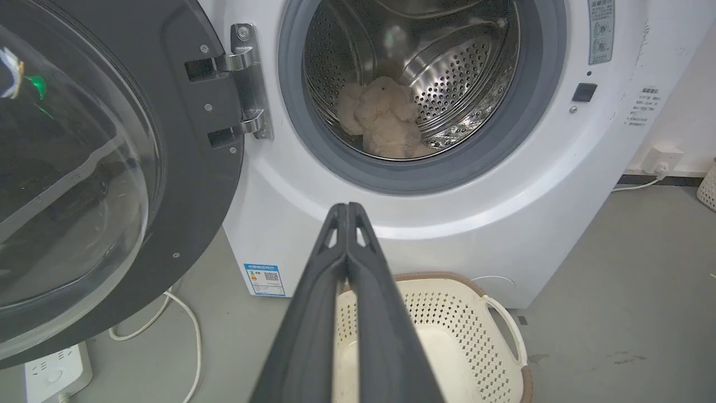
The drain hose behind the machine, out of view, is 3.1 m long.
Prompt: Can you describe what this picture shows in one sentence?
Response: A dark gripper points toward an open front-loading washing machine with a beige plush toy in its drum and a cream-colored basket on the floor below.

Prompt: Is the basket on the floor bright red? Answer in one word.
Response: No

Prompt: Range to the bear at (x=383, y=120), in centimeters?
Response: 59.1 cm.

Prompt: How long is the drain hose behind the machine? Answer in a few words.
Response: 3.1 m

Prompt: What's the camera depth reading for the point at (x=206, y=80), in centimeters?
Response: 27.6 cm.

Prompt: From where this photo was taken, how far away is the point at (x=592, y=251), in centimeters?
Response: 73.6 cm.

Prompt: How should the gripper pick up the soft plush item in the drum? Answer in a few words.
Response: Grip it gently around the body

